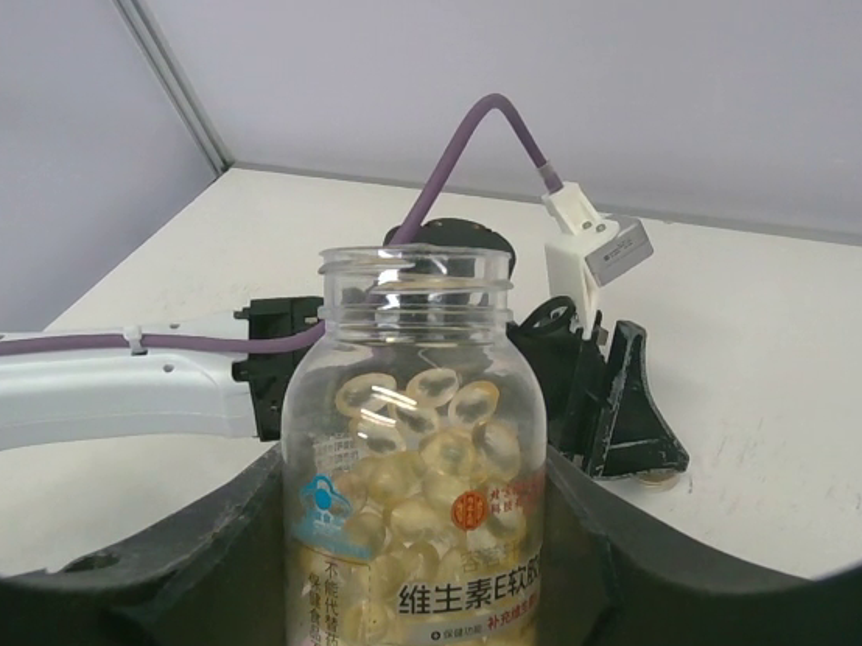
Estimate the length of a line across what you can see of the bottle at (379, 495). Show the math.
Physical size ≈ 4.4 cm
Edges: (285, 495), (542, 495)
Apparent size = 542 − 285 = 257 px
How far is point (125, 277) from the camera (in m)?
0.845
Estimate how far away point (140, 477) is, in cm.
58.1
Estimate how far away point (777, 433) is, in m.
0.435
